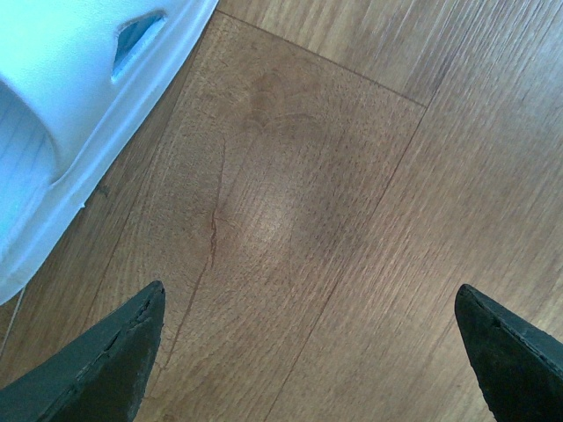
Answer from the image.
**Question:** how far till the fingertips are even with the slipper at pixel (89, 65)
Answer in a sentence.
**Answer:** The gripper's remaining advance to be level with the slipper at pixel (89, 65) is 5.1cm.

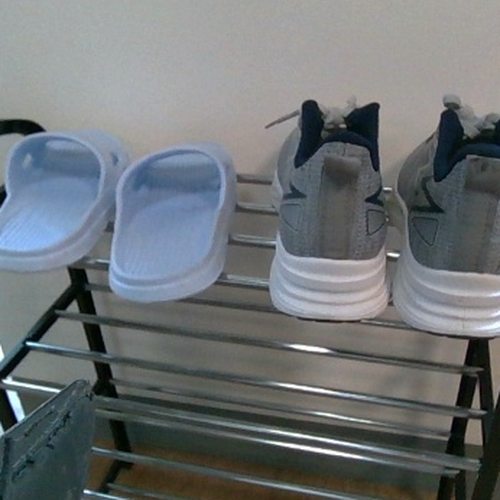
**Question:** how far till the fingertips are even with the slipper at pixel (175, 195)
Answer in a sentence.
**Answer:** The gripper's remaining advance to be level with the slipper at pixel (175, 195) is 39.3cm.

